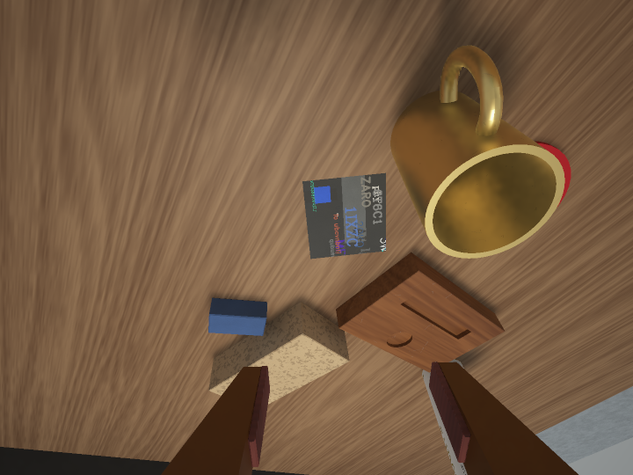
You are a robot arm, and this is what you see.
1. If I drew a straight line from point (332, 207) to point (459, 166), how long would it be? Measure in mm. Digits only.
127
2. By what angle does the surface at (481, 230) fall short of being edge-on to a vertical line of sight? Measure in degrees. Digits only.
2
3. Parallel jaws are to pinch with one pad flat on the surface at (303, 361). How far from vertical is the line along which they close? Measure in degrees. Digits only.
0
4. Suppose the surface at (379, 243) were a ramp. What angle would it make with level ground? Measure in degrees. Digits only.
14
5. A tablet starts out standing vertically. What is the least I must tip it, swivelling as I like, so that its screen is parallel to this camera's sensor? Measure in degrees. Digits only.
50
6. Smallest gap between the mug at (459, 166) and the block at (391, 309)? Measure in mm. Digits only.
80
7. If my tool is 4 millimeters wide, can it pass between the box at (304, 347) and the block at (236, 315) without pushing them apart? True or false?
true
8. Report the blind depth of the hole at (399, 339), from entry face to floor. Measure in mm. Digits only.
4
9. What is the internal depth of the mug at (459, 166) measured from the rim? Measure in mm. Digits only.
84
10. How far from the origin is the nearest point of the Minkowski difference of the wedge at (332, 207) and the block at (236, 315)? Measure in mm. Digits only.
83
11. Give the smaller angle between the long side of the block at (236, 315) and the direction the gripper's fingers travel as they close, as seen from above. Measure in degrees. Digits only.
14
